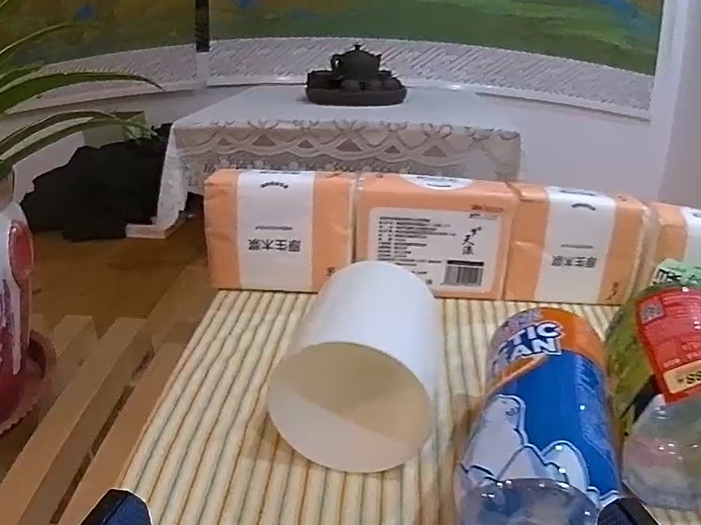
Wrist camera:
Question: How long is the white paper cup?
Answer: 10.8 cm

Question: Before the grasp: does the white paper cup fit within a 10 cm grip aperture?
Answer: yep

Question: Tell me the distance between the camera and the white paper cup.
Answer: 23.4 cm

